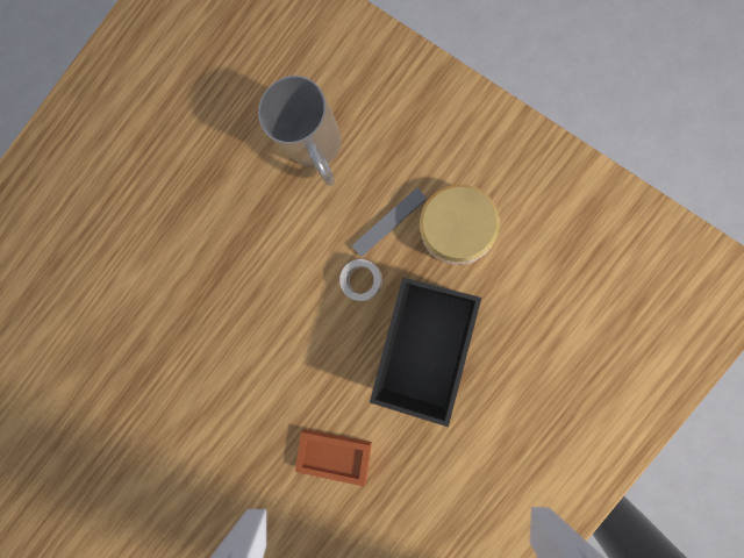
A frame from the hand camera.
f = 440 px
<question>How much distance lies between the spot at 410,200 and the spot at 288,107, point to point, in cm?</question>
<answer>17.6</answer>
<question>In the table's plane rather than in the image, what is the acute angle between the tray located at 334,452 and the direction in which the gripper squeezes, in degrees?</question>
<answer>8</answer>
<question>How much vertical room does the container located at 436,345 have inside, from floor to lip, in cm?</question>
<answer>6.2</answer>
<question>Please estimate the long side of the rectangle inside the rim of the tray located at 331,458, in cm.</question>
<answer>6.7</answer>
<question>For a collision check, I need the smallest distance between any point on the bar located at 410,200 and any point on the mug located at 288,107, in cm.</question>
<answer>6.6</answer>
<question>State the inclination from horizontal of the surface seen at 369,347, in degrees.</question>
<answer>0</answer>
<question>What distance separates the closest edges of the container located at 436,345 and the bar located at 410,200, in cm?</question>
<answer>5.8</answer>
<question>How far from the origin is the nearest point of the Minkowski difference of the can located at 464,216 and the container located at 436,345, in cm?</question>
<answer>3.1</answer>
